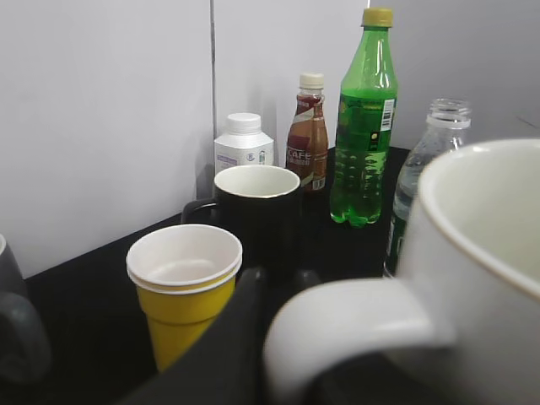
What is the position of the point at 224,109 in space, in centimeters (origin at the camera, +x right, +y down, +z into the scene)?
(-5.8, -10.2, 53.1)

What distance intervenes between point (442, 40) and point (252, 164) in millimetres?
481

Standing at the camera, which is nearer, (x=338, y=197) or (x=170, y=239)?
(x=170, y=239)

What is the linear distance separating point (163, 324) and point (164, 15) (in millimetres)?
312

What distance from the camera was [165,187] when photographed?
1.580 feet

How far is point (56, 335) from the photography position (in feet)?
1.023

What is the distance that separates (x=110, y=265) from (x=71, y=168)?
9.9 cm

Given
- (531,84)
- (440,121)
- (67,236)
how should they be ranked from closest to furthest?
(440,121) → (67,236) → (531,84)

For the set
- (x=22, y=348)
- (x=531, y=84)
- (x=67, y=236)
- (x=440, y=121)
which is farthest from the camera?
(x=531, y=84)

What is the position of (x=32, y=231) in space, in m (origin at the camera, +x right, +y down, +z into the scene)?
(-0.211, 0.038, 0.371)

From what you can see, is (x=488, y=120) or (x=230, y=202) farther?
(x=488, y=120)

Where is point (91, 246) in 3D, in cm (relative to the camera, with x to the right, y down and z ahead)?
(-18.1, 5.9, 42.2)

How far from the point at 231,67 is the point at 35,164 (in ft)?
0.850

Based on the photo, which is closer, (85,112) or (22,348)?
(22,348)

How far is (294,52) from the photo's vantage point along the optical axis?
2.047 ft

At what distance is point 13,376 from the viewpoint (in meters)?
0.251

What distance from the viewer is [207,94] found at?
0.501 meters

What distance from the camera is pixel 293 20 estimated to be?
60.2 cm

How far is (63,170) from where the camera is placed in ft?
1.251

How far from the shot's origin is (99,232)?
0.426 m

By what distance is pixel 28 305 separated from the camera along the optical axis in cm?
24.4

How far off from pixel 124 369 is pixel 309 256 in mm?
206

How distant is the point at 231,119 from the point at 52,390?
0.301 meters
